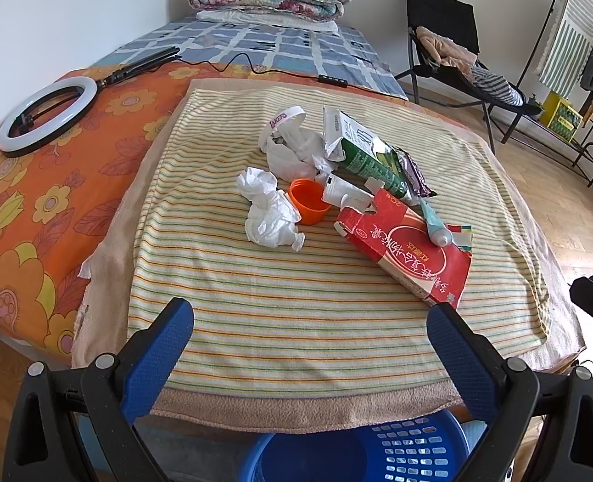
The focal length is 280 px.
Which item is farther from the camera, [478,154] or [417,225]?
[478,154]

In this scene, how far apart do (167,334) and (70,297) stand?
0.212 metres

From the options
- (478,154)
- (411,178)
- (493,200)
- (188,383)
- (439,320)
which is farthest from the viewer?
(478,154)

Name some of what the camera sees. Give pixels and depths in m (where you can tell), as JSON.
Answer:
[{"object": "striped towel", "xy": [306, 308], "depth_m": 0.242}, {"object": "blue basket", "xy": [351, 461]}]

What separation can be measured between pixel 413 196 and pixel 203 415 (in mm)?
328

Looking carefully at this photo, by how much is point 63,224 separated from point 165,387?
0.226 metres

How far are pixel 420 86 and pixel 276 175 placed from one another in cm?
186.4

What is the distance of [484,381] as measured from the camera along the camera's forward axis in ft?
0.205

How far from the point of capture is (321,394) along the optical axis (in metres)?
0.198

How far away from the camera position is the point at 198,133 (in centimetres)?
35.7

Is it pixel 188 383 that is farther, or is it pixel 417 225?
pixel 417 225

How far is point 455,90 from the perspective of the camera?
1.561 metres

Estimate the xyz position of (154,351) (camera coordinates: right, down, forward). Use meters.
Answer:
(-0.046, 0.036, 0.079)

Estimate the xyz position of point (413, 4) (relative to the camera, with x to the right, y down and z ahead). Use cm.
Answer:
(66.3, -134.5, 109.2)

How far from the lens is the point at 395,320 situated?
0.247m

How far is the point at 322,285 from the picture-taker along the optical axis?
256 millimetres

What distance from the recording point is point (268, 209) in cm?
25.7

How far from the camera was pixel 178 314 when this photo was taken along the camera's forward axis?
0.097m
